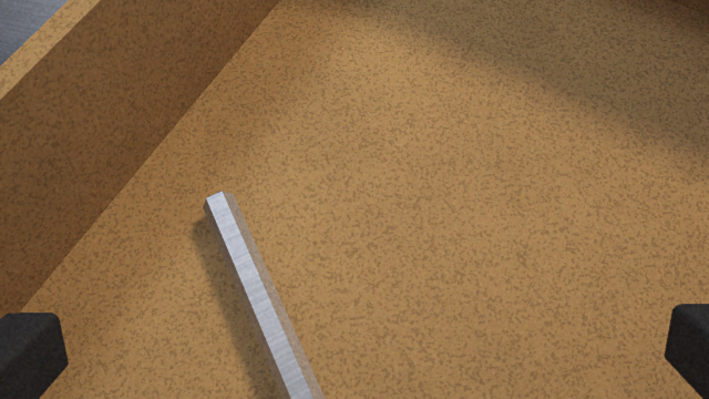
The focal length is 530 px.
[INFO] the point at (650, 19) depth (from camera): 15.5 cm
[INFO] the hex key at (260, 299) depth (from camera): 11.8 cm
[INFO] the tray at (362, 193) distance to camera: 13.5 cm
[INFO] the point at (189, 84) distance from viewpoint: 14.2 cm
[INFO] foreground pick, the point at (165, 187) vs the point at (85, 32): the point at (85, 32)
[INFO] the point at (100, 33) z distance from camera: 10.8 cm
[INFO] camera range to the point at (219, 239): 12.6 cm
[INFO] the point at (0, 265) camera range: 11.3 cm
